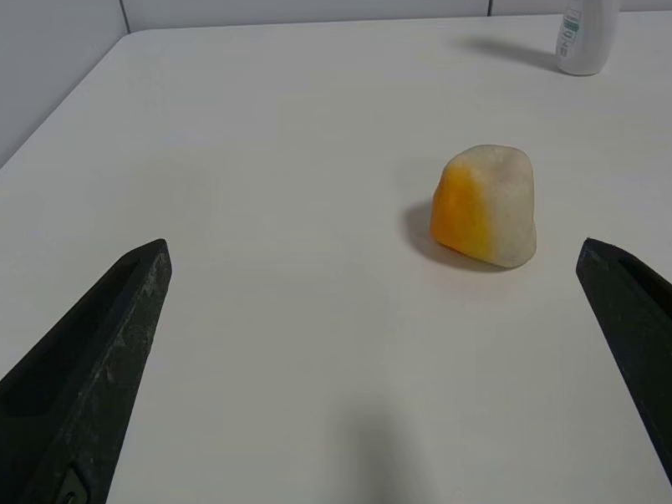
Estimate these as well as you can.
The point at (628, 114) is it farther from camera than the point at (371, 369)? Yes or no?
Yes.

what is distance of the point at (656, 352) to the camera
It's about 4.0 inches away.

Which sits closer to the camera, the point at (331, 119) or the point at (305, 2), in this frame?
The point at (331, 119) is closer.

Is the separation between the point at (258, 267) and the camera under 8 inches? Yes or no?
No.

Tell me how far into the scene the point at (372, 414) sits, measured from the camera.
9.4 inches, roughly.

If you measured straight from the point at (305, 2) to the point at (258, 267) with a ruler, what would you get?
approx 17.1 inches

